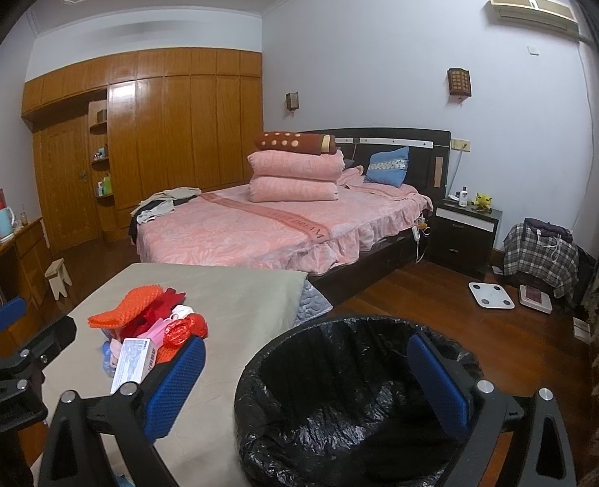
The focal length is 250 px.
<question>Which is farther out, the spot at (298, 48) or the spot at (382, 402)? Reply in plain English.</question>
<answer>Between the spot at (382, 402) and the spot at (298, 48), the one that lies farther from the camera is the spot at (298, 48).</answer>
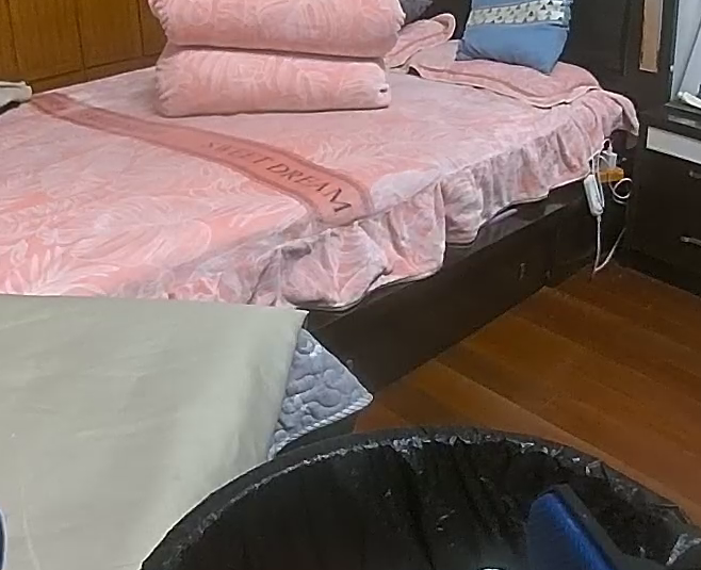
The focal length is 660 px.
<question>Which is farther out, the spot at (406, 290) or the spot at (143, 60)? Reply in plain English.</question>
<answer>Between the spot at (143, 60) and the spot at (406, 290), the one that lies farther from the camera is the spot at (143, 60).</answer>
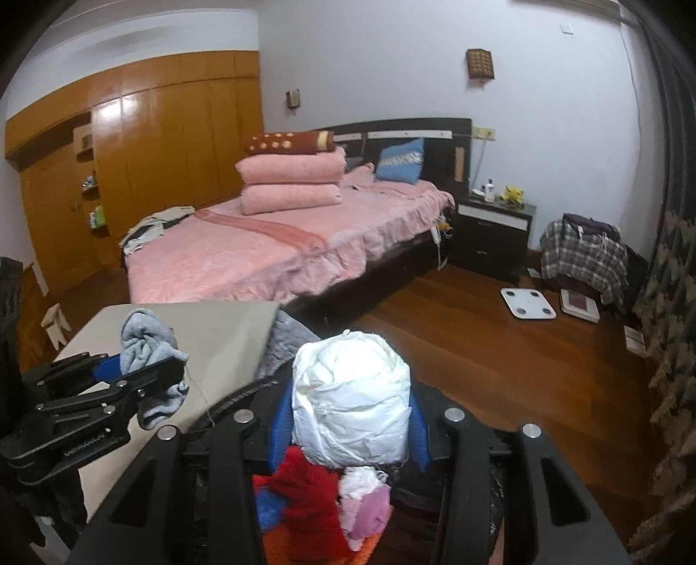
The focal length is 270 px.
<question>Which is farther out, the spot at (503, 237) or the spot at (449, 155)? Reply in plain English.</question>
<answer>Between the spot at (449, 155) and the spot at (503, 237), the one that lies farther from the camera is the spot at (449, 155).</answer>
